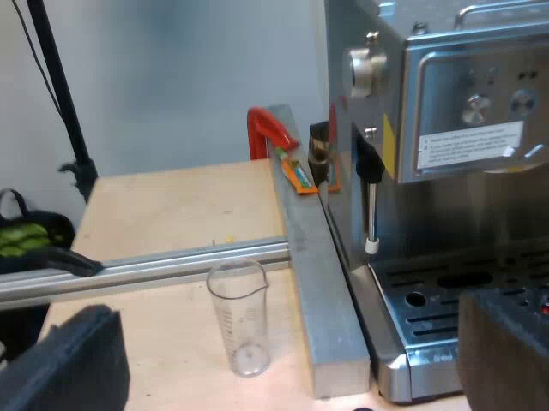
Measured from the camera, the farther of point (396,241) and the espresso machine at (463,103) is point (396,241).
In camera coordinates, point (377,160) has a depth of forty-five centimetres.
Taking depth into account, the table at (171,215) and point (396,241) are thirty-four centimetres apart.
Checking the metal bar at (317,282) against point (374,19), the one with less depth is point (374,19).
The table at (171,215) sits seventy-four centimetres from the camera.
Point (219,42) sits one hundred twenty-four centimetres from the camera.
